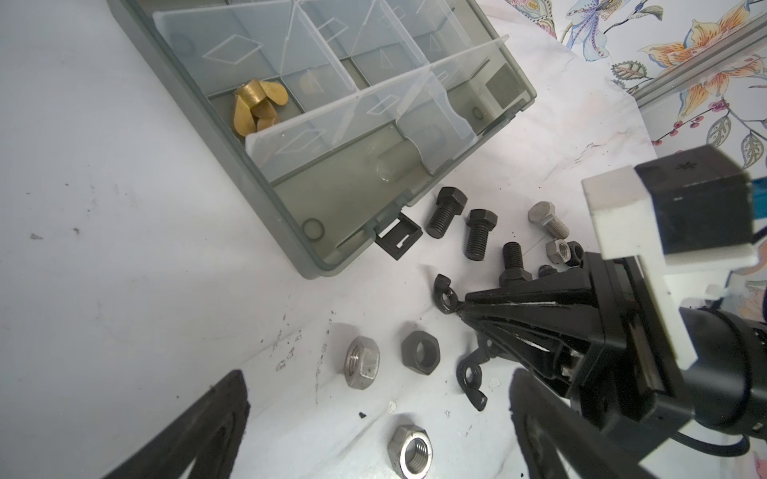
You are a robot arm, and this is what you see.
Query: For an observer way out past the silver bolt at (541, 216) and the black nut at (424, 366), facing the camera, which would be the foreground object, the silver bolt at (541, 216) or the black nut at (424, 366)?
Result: the silver bolt
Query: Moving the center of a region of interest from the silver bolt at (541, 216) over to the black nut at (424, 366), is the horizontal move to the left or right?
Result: left
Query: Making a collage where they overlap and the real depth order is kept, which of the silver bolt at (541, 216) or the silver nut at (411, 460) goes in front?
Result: the silver nut
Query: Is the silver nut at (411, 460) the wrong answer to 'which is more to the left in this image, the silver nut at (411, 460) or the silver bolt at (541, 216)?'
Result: no
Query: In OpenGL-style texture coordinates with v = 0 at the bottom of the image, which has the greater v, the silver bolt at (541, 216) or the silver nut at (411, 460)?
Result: the silver bolt
